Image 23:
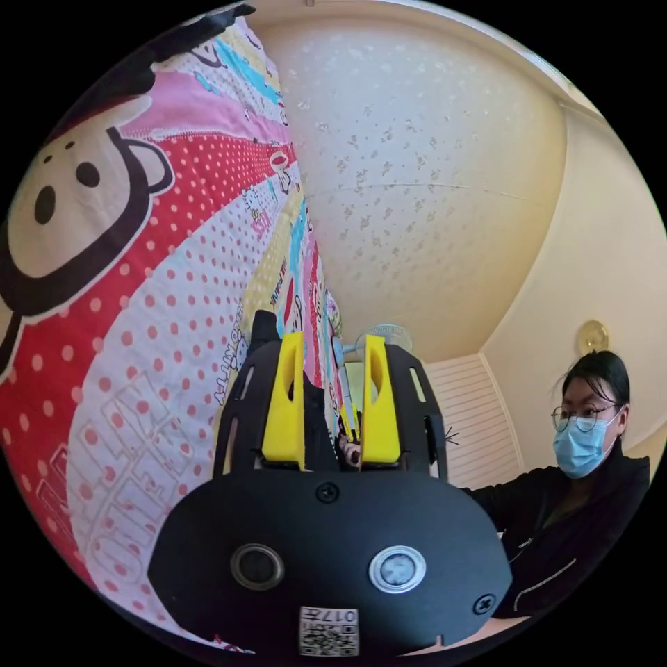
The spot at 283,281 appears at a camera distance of 0.459m.
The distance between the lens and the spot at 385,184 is 1.004m.
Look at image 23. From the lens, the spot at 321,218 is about 1.166m away.
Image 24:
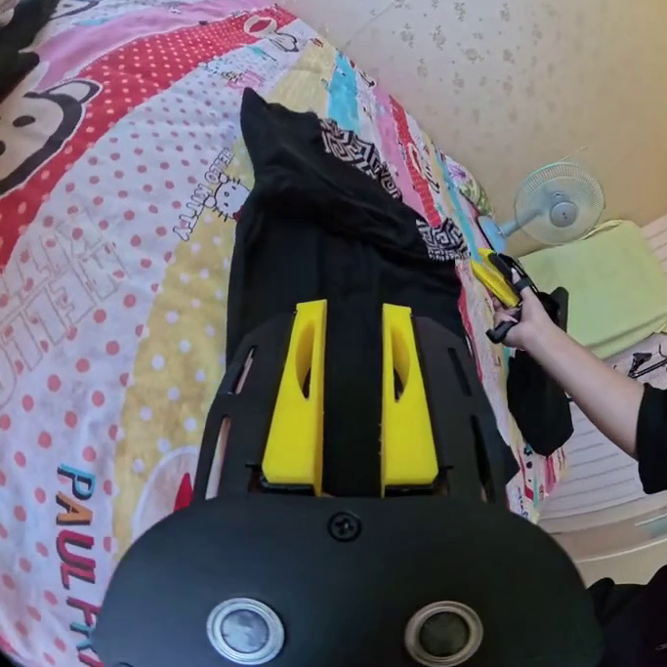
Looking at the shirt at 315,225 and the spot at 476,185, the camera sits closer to the shirt at 315,225.
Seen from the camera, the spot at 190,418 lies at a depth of 0.169m.
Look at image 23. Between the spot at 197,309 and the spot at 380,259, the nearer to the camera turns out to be the spot at 197,309.
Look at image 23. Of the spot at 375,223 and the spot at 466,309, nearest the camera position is the spot at 375,223.
